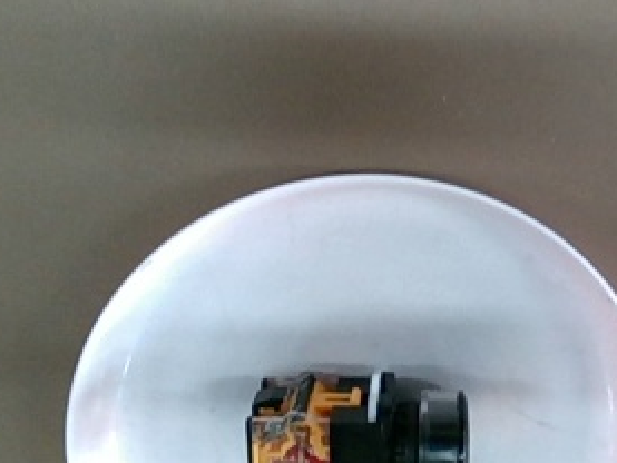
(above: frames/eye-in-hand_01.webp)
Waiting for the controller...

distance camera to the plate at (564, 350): 10.6 in
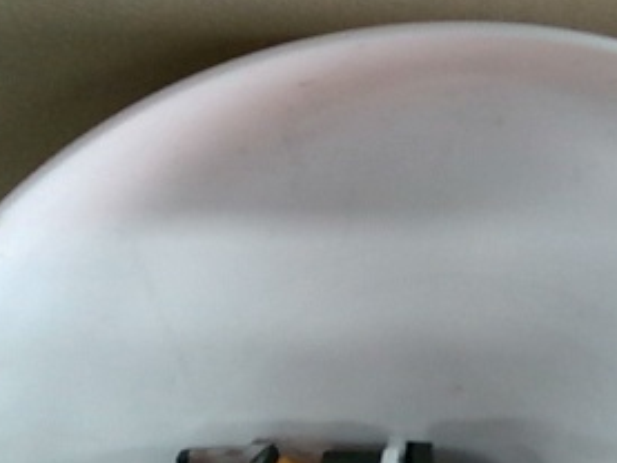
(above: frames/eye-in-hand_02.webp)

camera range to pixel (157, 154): 5.2 in
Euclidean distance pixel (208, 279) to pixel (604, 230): 2.5 in
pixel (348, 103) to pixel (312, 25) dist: 0.5 in
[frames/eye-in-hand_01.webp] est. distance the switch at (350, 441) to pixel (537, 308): 2.8 in
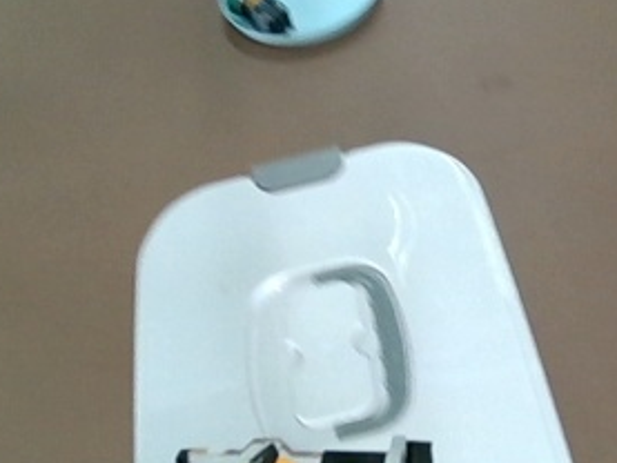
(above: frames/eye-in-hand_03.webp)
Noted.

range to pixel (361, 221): 25.4 in
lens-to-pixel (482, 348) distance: 22.2 in
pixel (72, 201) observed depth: 34.8 in
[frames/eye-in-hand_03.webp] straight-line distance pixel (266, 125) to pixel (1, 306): 11.8 in
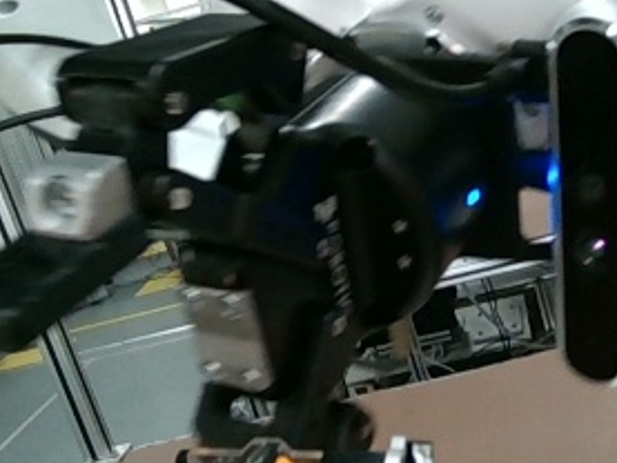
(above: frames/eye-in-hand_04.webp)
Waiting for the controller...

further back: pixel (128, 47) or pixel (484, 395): pixel (484, 395)
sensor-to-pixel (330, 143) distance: 9.8 in
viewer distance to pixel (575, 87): 8.4 in
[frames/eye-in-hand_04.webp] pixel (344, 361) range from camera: 10.6 in
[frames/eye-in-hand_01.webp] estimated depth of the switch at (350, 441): 10.0 in
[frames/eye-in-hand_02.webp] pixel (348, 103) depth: 5.1 in
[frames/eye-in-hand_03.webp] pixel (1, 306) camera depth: 32.2 in
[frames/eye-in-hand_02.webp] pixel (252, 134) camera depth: 5.2 in
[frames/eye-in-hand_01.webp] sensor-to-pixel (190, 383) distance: 11.2 in
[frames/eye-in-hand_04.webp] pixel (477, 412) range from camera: 48.5 in
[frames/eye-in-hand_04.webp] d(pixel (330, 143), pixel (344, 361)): 2.7 in
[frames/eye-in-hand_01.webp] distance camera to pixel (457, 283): 10.6 in
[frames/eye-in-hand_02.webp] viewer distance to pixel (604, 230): 5.2 in
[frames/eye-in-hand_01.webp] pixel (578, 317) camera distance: 10.4 in
